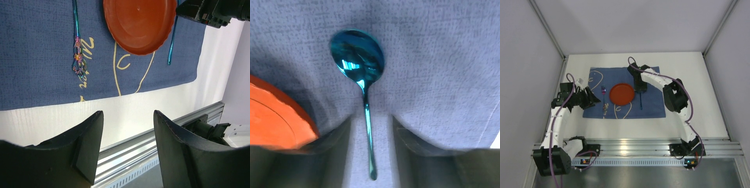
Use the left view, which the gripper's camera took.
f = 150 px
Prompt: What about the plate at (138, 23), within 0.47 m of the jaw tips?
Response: yes

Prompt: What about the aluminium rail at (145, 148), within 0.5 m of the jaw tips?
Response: yes

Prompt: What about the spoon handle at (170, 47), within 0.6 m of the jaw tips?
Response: yes

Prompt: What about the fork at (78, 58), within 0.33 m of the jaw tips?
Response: yes

